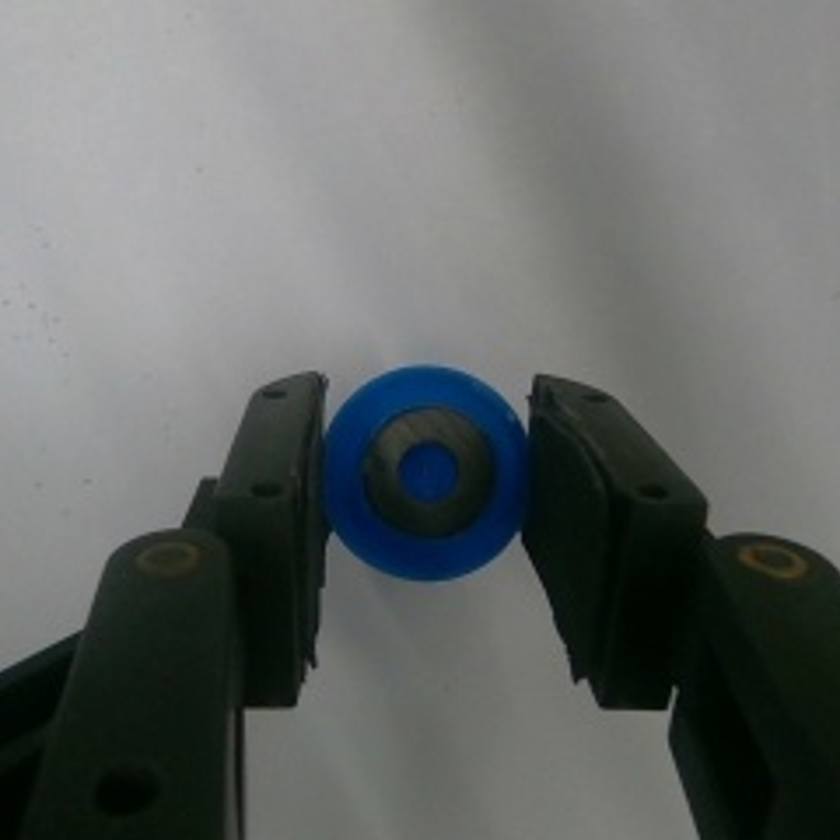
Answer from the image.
1. Before I do anything, I need to know how wide the blue disc is. No need to be exact.
24 millimetres
